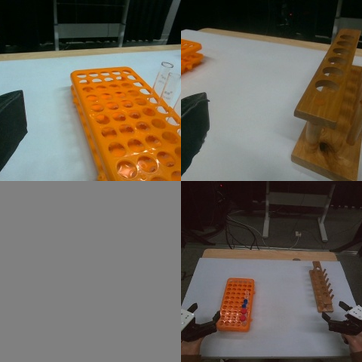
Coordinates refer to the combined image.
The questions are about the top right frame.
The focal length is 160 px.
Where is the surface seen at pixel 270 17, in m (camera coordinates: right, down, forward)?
(-0.011, -0.695, 1.560)

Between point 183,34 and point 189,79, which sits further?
point 183,34

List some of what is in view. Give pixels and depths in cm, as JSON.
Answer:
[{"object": "stand", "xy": [336, 93], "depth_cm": 15.5}]

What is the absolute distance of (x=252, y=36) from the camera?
1.986 feet

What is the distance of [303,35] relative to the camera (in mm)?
1972

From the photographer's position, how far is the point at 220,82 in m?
0.335

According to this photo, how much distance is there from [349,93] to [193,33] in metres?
0.591

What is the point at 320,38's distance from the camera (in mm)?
2111

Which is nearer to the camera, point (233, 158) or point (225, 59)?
point (233, 158)

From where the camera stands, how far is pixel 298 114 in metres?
0.142

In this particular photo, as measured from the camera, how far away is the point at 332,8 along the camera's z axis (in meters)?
1.781

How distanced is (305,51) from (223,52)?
0.226m

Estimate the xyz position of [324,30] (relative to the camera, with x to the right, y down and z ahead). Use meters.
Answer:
(0.648, -0.742, 2.027)

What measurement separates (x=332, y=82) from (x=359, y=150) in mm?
83

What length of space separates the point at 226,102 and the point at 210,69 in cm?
13.8

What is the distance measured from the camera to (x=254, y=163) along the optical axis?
19.2cm

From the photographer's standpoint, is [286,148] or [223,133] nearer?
[286,148]

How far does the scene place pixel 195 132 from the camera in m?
0.075
